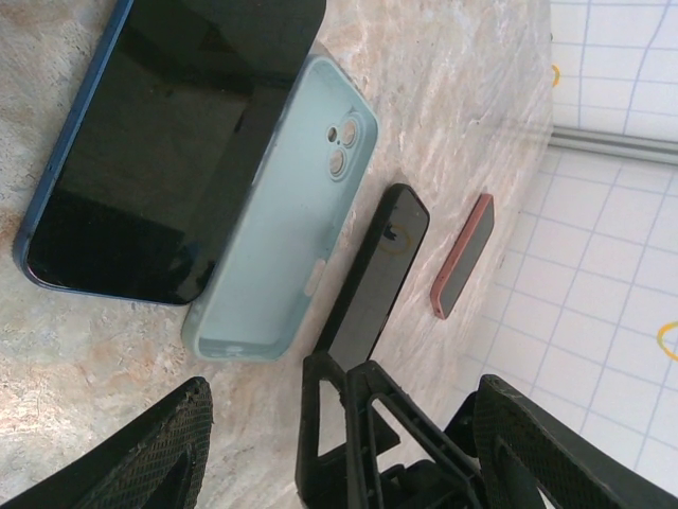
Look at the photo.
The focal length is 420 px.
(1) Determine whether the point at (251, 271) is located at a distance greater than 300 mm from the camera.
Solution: No.
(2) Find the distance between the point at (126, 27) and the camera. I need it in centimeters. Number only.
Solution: 11.8
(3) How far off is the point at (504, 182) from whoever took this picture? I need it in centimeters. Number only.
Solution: 56.3
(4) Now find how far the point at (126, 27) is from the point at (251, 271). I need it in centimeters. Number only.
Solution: 11.7
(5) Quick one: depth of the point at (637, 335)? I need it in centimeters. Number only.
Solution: 66.8
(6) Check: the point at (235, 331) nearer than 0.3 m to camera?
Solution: Yes.
